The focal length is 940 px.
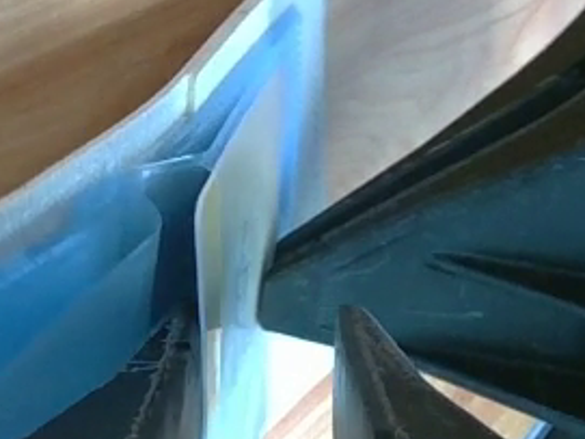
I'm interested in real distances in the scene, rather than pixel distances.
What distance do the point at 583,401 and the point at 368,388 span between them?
0.08 m

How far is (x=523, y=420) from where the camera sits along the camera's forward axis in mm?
369

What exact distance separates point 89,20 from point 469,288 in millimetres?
80

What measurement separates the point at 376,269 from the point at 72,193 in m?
0.06

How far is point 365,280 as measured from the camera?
0.17 m

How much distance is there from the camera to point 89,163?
0.484 feet

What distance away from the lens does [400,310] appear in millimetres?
172

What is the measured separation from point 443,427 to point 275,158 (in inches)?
3.61

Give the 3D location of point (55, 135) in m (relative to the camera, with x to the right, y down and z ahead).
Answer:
(-0.037, -0.013, 0.145)

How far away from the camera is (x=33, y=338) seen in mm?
140

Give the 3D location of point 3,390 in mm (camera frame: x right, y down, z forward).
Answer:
(-43, 25, 137)

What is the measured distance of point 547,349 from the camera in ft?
0.56

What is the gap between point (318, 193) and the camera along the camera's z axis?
0.21 metres

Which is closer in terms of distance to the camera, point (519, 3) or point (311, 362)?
point (311, 362)

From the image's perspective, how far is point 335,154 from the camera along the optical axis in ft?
0.69

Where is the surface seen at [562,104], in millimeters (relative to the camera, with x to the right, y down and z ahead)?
(48, -21, 169)

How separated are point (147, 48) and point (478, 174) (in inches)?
2.34

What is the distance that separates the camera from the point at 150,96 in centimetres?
15.9

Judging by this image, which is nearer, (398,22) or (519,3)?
(398,22)

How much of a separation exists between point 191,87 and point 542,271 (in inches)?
2.71
